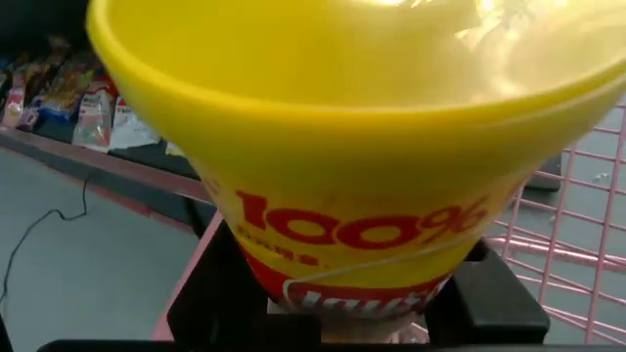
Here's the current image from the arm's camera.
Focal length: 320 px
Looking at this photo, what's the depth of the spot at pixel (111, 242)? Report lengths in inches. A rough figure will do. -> 46
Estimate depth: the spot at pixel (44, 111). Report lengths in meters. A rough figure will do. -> 0.75
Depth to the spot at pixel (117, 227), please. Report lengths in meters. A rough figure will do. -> 1.19
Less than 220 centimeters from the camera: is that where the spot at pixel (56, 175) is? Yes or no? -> yes
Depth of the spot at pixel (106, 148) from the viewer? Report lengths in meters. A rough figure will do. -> 0.61
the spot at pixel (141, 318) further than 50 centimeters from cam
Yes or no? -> yes
